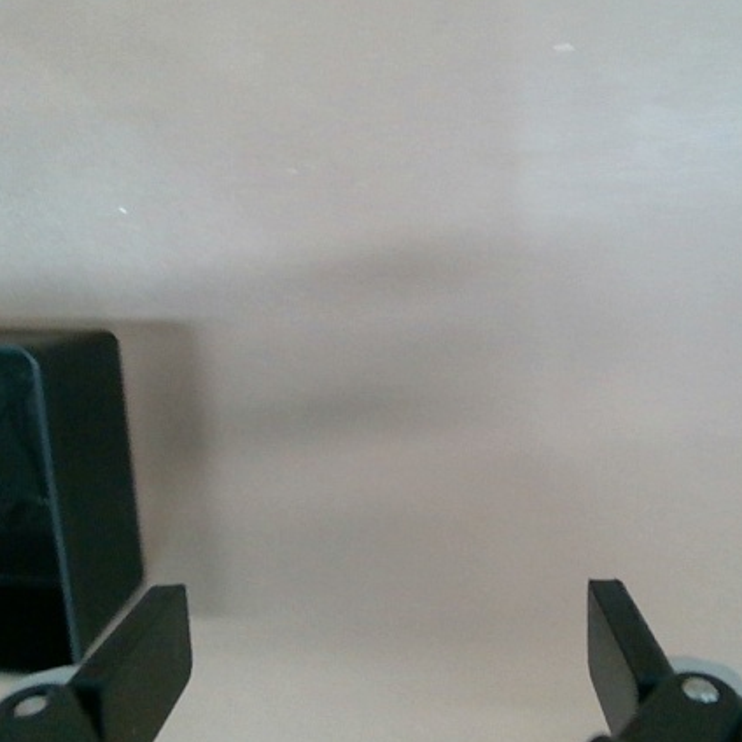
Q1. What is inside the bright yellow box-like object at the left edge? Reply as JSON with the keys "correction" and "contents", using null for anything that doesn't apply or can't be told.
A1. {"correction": "The box-like object at the left edge is black, not bright yellow.", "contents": null}

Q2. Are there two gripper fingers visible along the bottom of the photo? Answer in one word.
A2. Yes

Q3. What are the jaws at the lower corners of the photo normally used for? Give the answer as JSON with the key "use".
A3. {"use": "gripping and holding objects"}

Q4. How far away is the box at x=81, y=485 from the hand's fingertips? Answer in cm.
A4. roughly 38.0cm

